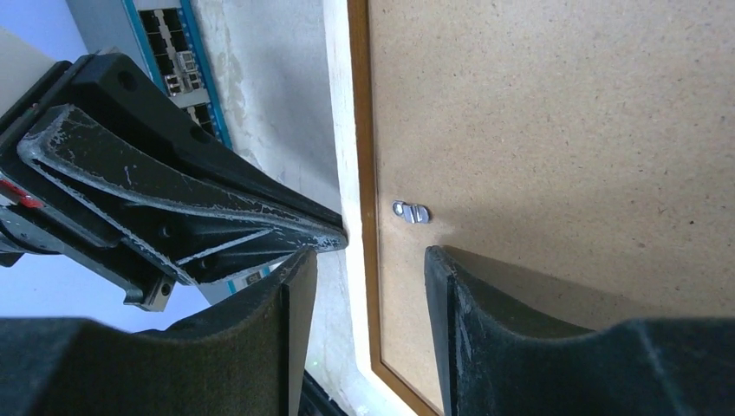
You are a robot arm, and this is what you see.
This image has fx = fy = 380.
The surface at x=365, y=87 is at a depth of 14 centimeters.
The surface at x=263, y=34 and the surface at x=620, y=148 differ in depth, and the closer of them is the surface at x=620, y=148.
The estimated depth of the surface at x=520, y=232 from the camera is 12 centimeters.
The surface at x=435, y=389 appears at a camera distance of 20 centimeters.
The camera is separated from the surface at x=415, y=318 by 18 centimeters.
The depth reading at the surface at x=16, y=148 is 12 centimeters.
